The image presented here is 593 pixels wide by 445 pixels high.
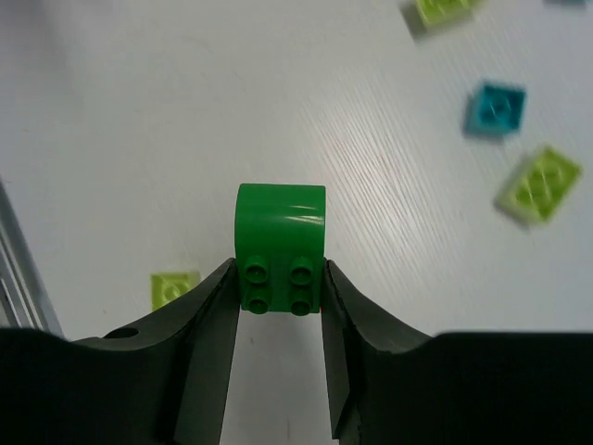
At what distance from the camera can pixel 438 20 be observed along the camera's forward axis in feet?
0.88

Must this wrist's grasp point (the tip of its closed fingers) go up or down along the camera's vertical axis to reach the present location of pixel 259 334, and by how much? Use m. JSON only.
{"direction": "down", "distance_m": 0.067}

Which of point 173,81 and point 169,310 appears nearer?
point 169,310

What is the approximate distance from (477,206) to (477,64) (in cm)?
11.1

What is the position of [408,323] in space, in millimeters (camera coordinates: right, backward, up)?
(86, -279, -73)

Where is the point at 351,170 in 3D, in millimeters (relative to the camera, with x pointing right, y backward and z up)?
(43, -286, 46)

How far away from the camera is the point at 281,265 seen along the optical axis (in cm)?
13.0

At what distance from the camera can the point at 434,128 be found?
282 millimetres

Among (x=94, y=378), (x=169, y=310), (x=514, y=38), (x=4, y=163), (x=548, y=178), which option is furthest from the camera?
(x=4, y=163)

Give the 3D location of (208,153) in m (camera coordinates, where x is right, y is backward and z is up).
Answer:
(-0.072, -0.295, 0.061)

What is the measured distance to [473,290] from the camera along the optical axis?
0.904ft

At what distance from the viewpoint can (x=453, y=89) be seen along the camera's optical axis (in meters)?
0.28

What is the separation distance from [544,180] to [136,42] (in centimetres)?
33.8

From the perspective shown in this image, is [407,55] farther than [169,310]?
Yes

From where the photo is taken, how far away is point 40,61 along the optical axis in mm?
309

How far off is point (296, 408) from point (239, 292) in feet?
0.62

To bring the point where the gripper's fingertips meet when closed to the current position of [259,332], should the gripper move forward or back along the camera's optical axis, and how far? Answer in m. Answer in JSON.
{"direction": "forward", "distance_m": 0.138}

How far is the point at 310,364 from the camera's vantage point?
283mm

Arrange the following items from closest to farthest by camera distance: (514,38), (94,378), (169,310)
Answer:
(94,378), (169,310), (514,38)

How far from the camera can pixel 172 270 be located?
294 mm

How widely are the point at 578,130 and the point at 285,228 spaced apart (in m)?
0.28

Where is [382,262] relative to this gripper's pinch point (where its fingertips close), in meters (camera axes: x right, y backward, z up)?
(0.072, -0.132, -0.010)

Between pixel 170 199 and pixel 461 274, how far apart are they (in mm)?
238

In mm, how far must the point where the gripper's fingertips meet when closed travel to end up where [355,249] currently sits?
144

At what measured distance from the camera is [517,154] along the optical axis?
10.88 inches

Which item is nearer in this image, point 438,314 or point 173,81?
point 438,314

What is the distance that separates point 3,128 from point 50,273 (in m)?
0.13
